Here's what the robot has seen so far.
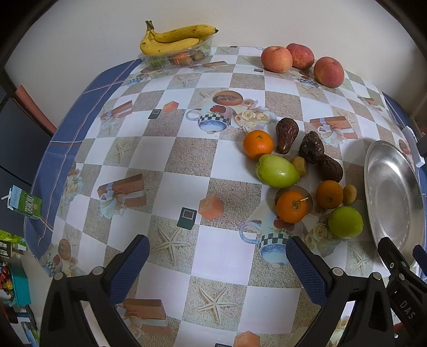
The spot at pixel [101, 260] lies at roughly 181 mm from the camera.
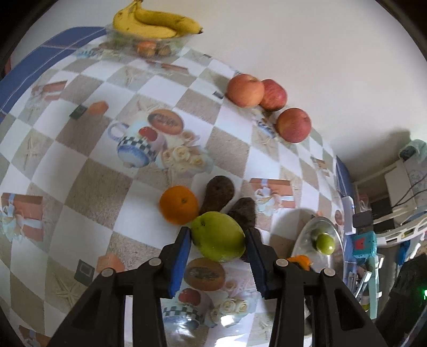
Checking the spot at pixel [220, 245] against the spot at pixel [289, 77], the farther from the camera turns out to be the spot at pixel [289, 77].
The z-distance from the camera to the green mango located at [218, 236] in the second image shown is 108 mm.
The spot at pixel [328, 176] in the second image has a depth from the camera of 387 mm.
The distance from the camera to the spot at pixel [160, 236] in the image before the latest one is 187 mm.
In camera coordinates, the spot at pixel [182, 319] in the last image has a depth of 134 mm.
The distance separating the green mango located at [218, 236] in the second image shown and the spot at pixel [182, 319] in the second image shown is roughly 119 mm.
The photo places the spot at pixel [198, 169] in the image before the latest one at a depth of 213 mm.
